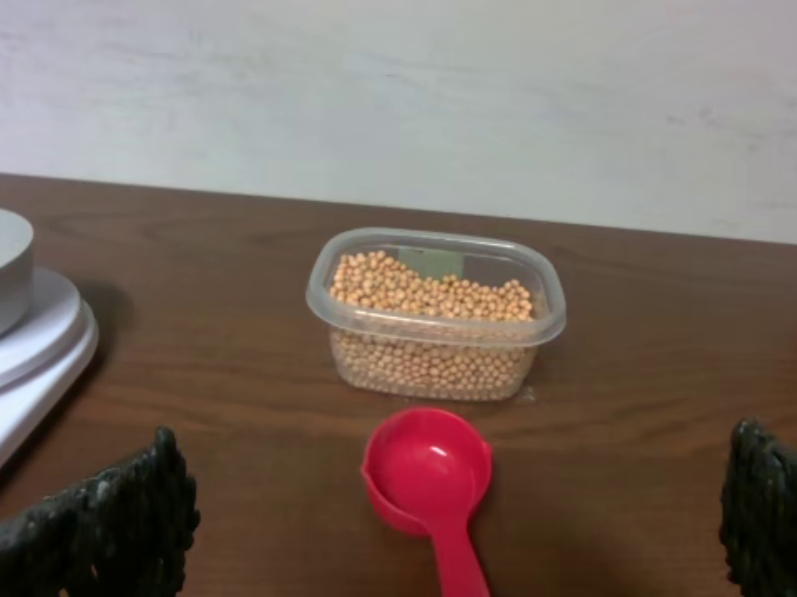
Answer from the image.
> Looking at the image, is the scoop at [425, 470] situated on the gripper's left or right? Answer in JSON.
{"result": "left"}
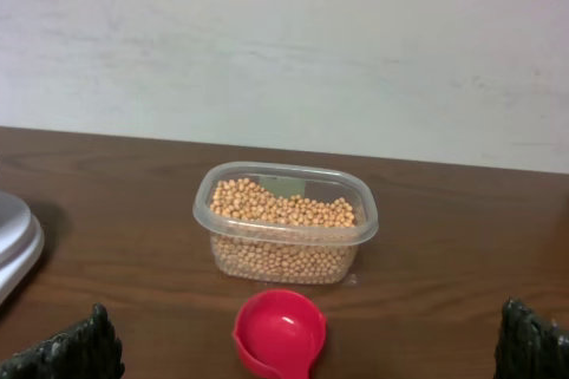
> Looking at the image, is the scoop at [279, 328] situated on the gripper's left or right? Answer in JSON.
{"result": "left"}
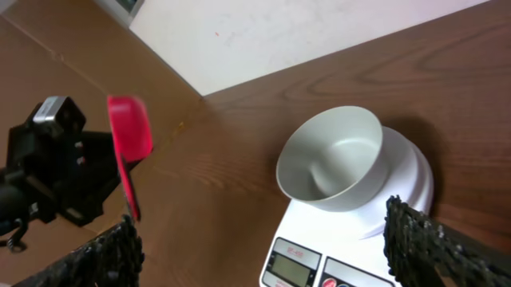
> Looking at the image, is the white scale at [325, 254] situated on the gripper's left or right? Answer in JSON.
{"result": "right"}
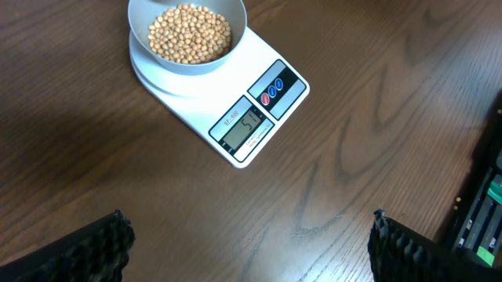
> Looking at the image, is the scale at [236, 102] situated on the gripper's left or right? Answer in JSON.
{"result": "left"}
